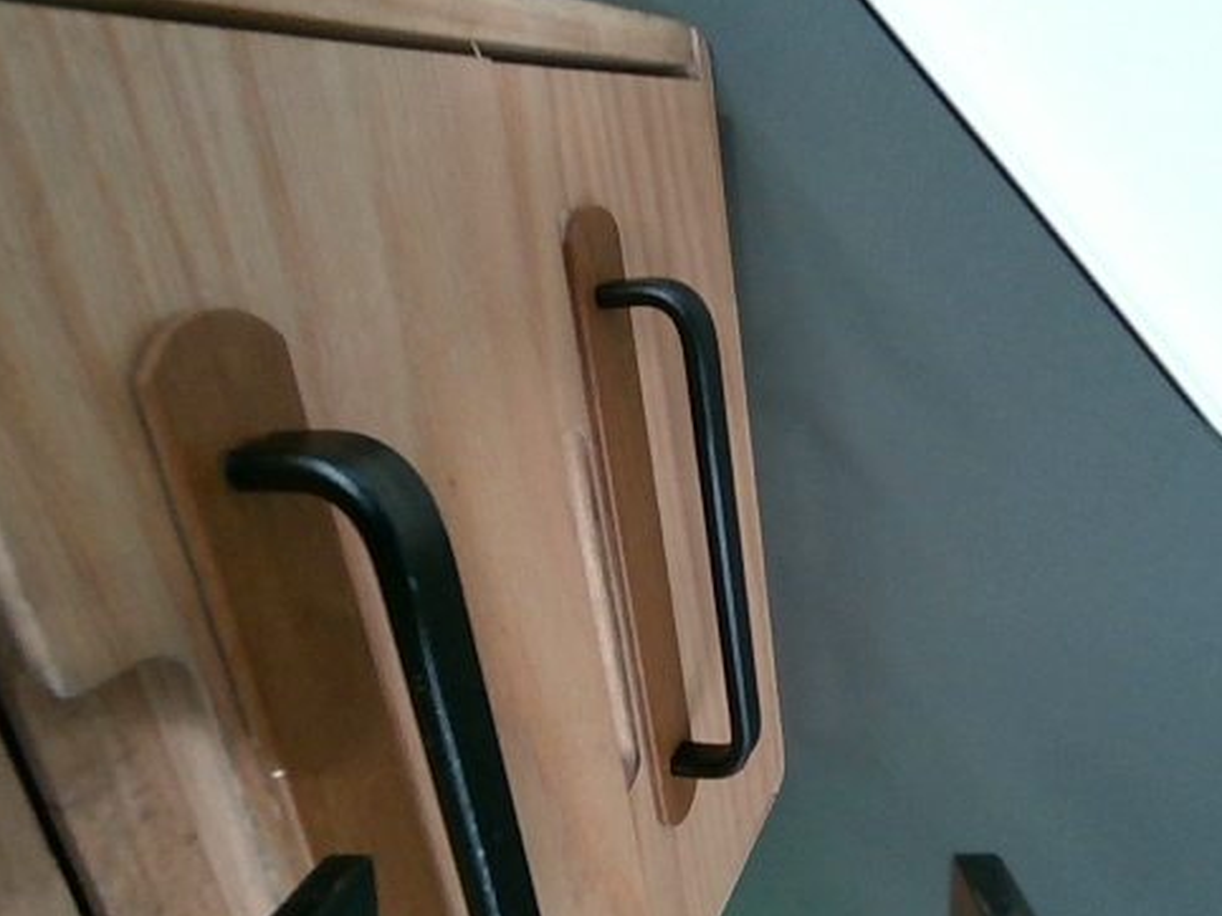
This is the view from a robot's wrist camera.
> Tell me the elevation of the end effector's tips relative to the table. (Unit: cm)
27.8 cm.
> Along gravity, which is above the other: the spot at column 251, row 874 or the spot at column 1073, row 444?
The spot at column 251, row 874.
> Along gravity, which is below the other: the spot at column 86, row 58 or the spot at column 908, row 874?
The spot at column 908, row 874.
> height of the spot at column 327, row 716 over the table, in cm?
27.3 cm.
